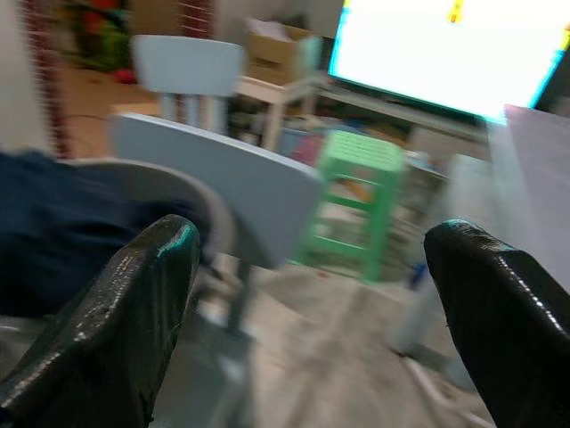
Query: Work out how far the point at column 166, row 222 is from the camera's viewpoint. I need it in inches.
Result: Approximately 3.6 inches.
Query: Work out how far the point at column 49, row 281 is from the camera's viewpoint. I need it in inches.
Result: Approximately 11.0 inches.
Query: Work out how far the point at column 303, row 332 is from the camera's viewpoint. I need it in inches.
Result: Approximately 42.1 inches.
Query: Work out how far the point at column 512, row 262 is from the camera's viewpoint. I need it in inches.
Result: Approximately 2.8 inches.
